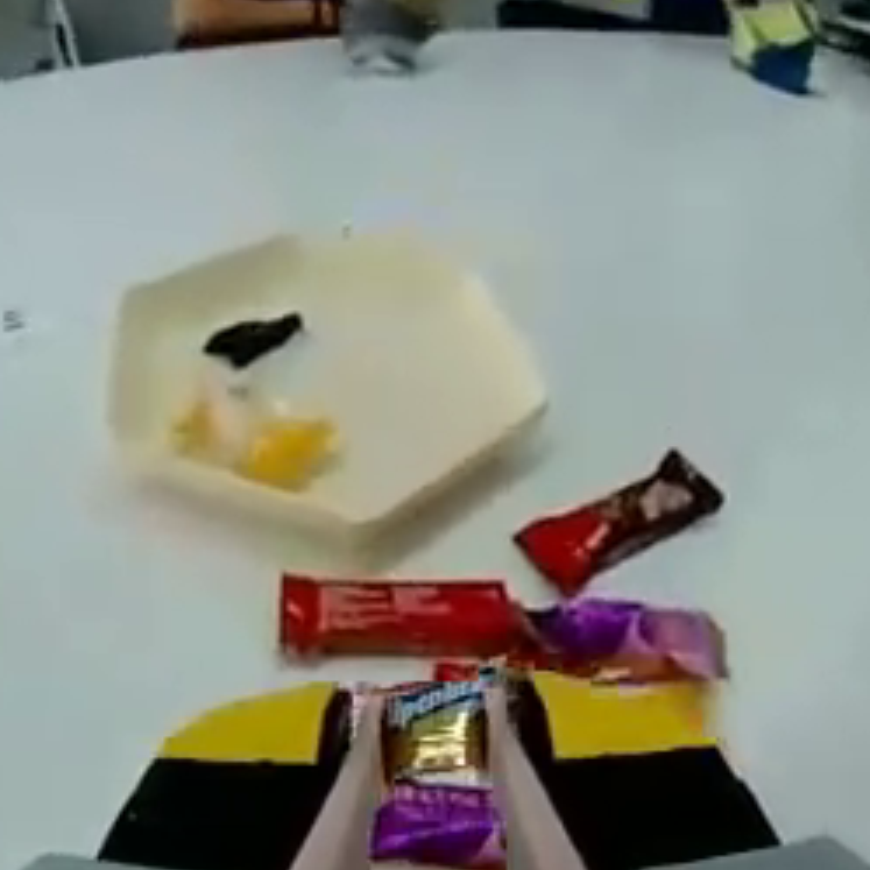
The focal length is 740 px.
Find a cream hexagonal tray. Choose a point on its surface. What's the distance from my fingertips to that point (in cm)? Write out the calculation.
Where the fingertips would meet: at (401, 624), depth ≈ 12.4 cm
Cream hexagonal tray: at (389, 466), depth ≈ 32.4 cm
Forward = object depth - fingertip depth = 32.4 - 12.4 = 20.0 cm
Right of the fingertips ≈ -0.9 cm
Down from the fingertips ≈ 0.6 cm
Distance = sqrt(forward^2 + right^2 + down^2) = sqrt(20.0^2 + (-0.9)^2 + 0.6^2) = 20.0 cm
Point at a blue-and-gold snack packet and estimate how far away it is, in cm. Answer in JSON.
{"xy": [445, 718], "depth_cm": 10.3}
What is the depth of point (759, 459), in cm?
35.2
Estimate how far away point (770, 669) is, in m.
0.249
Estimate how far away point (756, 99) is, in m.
1.042
